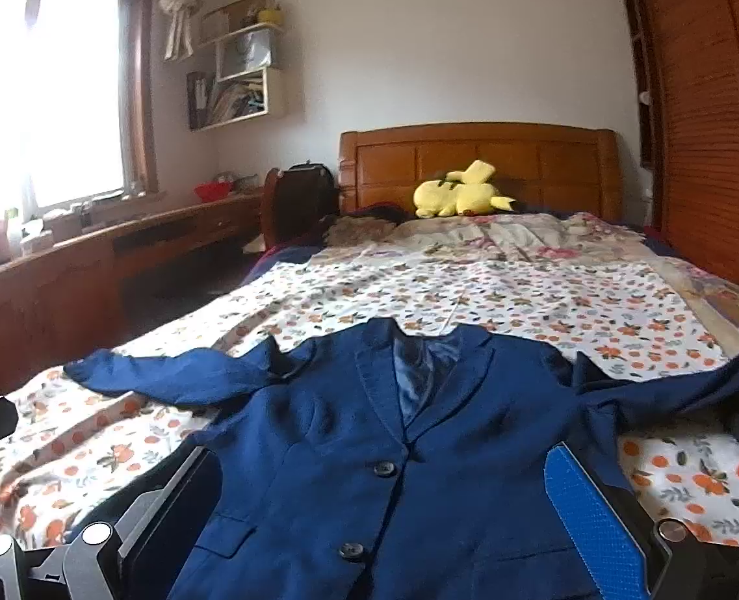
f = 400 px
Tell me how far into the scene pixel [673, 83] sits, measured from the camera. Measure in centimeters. Approximately 109 cm.
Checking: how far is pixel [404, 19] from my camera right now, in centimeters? Pixel [404, 19] sits about 186 cm away.
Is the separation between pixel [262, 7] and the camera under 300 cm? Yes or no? yes
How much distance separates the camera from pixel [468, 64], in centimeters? Depth: 186 cm.
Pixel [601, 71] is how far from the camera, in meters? Roughly 1.64 m from the viewpoint.
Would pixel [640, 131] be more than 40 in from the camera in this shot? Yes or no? yes
